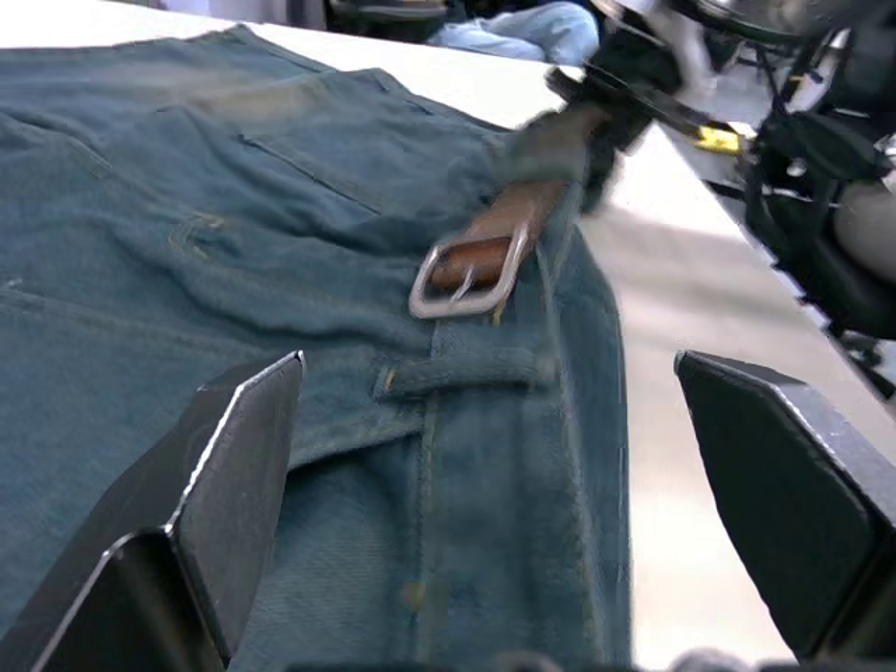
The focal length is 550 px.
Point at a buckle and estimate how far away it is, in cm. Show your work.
Location: (468, 301)
Edges: (413, 285), (518, 266)
Span in pixels = sqrt((518 - 413)**2 + (285 - 266)**2) = 107 px
Physical span ~ 4.2 cm
Distance from the camera = focal length * physical span / span in pixels = 550 * 4.2 / 107 = 21.6 cm
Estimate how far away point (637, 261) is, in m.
0.307
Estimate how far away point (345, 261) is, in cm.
24.0
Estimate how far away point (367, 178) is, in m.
0.310
